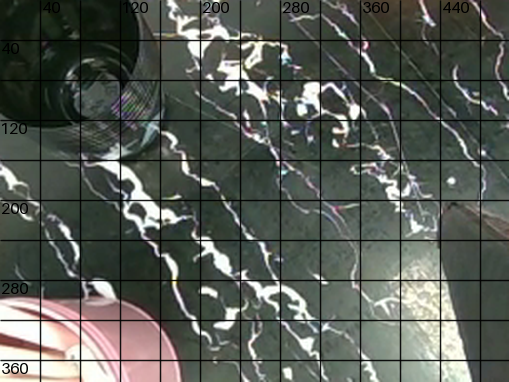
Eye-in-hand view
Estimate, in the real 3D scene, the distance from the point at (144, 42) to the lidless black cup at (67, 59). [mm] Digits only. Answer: 100
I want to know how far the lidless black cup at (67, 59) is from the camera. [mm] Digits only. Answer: 446
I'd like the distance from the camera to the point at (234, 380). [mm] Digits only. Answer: 475
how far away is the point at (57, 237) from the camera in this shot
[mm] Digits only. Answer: 493
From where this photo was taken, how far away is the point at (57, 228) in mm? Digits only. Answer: 493
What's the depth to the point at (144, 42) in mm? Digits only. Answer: 364
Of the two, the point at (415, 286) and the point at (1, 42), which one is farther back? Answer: point at (415, 286)
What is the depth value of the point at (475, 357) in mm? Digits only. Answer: 136
